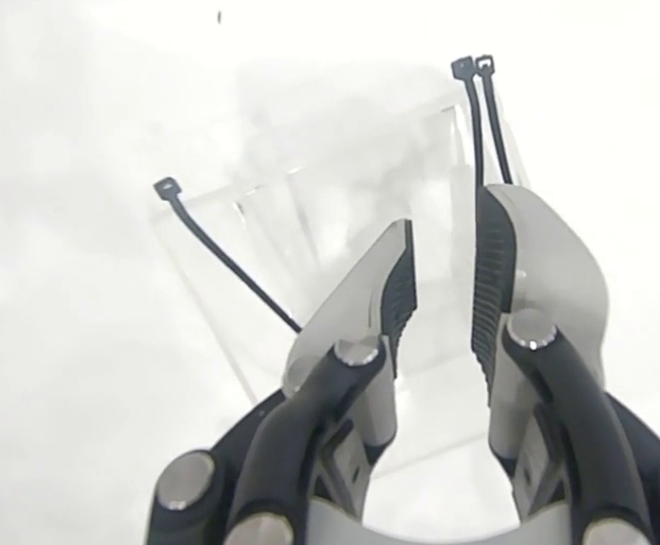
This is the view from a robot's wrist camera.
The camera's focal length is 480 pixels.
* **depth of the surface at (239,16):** 15.1 centimeters
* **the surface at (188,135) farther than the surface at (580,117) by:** 2.8 centimeters
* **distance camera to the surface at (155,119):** 16.7 centimeters
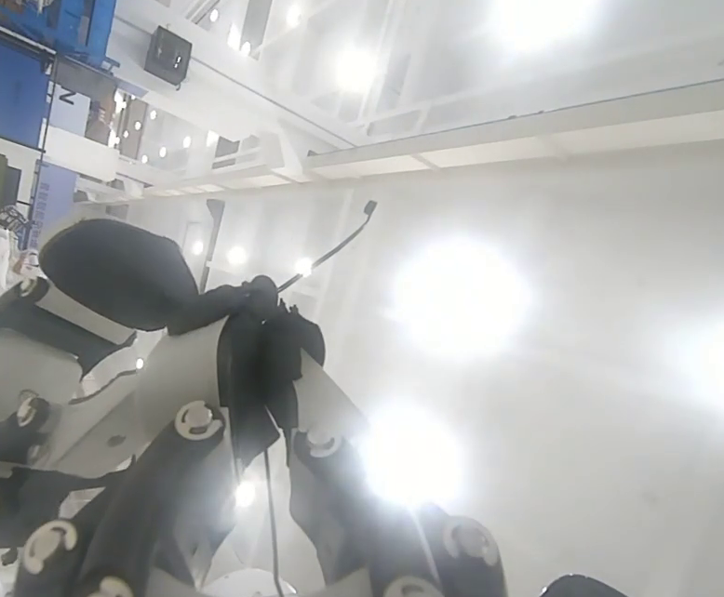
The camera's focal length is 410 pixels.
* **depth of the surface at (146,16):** 521.7 centimeters
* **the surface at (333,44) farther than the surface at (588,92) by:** 175.4 centimeters
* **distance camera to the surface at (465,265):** 436.9 centimeters
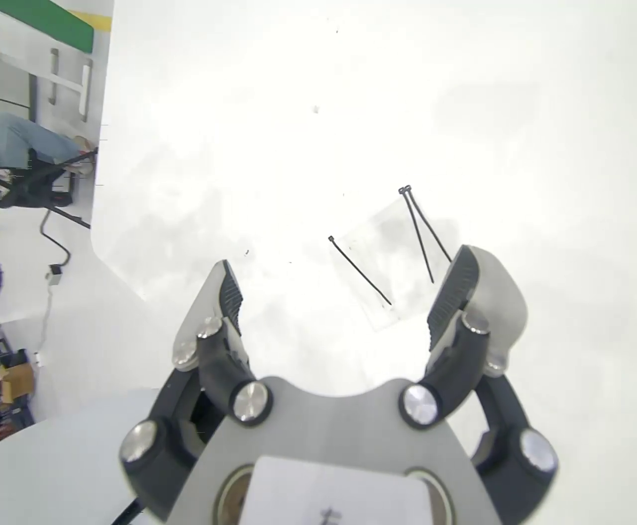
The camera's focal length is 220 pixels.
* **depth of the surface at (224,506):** 4.5 centimeters
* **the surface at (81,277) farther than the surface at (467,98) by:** 192.7 centimeters
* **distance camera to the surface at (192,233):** 36.1 centimeters
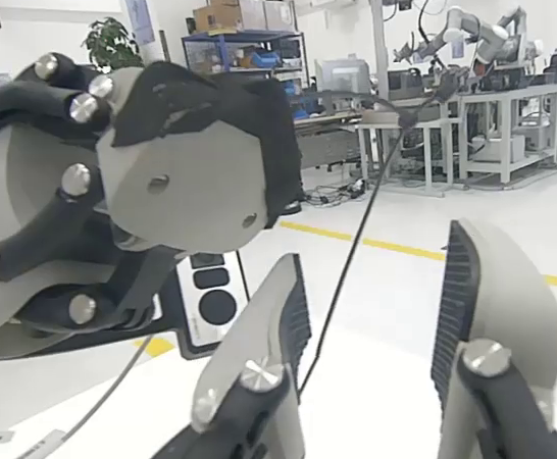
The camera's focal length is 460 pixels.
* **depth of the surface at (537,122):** 368.4 centimeters
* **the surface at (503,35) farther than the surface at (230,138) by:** 323.5 centimeters
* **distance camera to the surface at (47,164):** 14.9 centimeters
